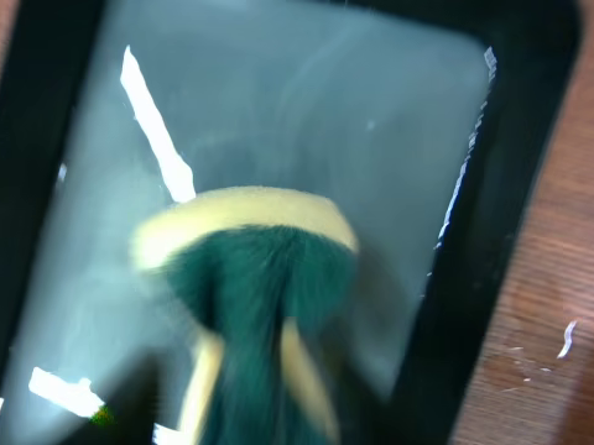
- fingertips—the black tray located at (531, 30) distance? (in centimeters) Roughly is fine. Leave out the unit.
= 15
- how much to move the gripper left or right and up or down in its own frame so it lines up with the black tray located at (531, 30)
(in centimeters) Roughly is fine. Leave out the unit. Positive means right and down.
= [10, -7]
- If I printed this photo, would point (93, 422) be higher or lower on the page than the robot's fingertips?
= lower
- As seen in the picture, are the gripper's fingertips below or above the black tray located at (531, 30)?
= below
